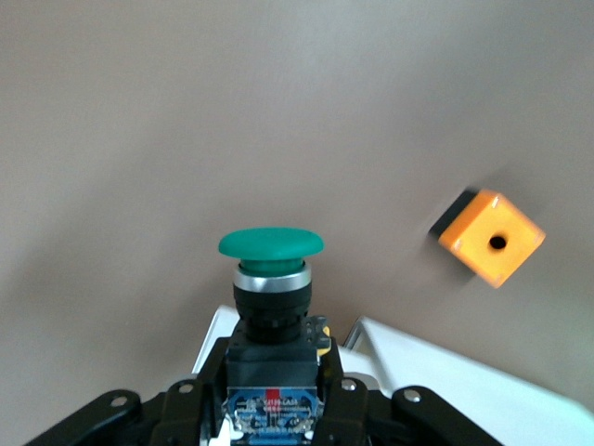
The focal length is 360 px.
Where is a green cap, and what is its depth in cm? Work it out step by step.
Pixel: (270, 243)
Edge pixels: (219, 251), (319, 251)
Apparent span = 319 − 219 = 100 px
Physical span ≈ 3.9 cm
Distance = focal length × physical span / apparent span = 360 × 3.9 / 100 = 14.0 cm
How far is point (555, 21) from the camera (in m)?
0.387
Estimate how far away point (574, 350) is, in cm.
49.7
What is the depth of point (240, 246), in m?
0.136
